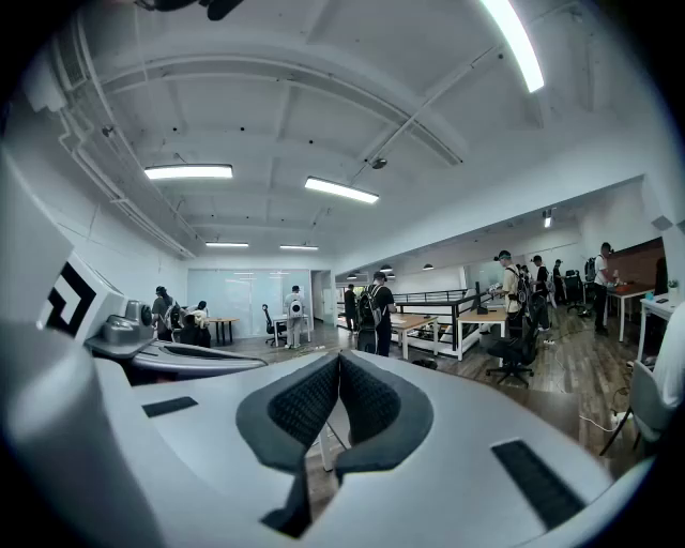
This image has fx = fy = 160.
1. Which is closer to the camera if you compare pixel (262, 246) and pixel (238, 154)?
pixel (238, 154)
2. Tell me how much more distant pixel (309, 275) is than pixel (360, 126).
3.98 m
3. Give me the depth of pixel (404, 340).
2.24 m
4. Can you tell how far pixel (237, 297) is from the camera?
4.69 m
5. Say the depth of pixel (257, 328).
4.78 m
